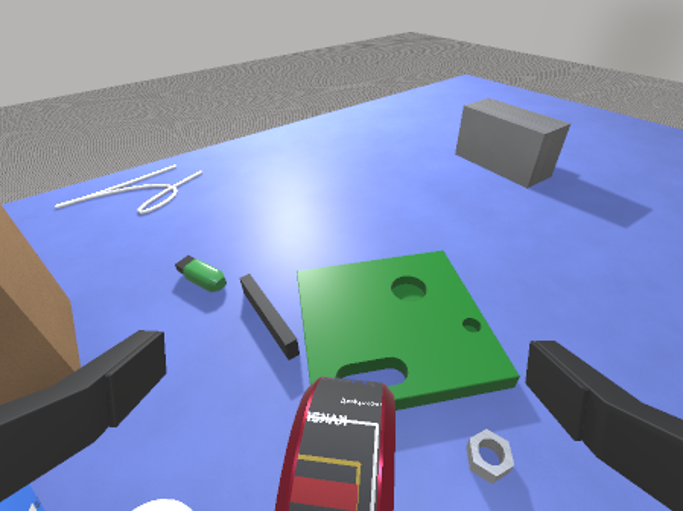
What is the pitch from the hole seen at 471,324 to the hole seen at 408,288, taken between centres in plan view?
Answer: 50 mm
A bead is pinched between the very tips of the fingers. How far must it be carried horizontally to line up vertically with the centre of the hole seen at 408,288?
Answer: 135 mm
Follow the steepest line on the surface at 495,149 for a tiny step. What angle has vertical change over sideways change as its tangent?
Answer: 90 deg
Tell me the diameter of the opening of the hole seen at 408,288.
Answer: 26 mm
